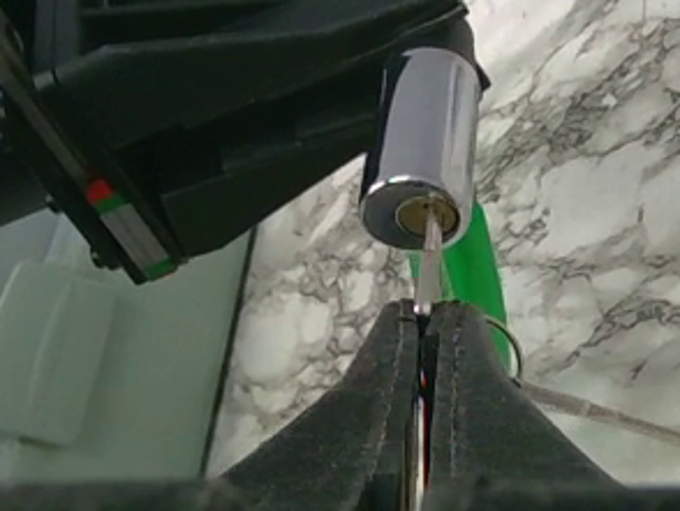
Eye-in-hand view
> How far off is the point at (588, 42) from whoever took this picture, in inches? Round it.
14 in
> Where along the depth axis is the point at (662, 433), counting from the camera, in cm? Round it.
26 cm
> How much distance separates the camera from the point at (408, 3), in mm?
195 mm
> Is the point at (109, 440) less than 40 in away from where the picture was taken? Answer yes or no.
yes
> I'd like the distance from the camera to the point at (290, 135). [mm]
210 mm
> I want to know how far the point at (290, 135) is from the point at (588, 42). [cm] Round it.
20 cm
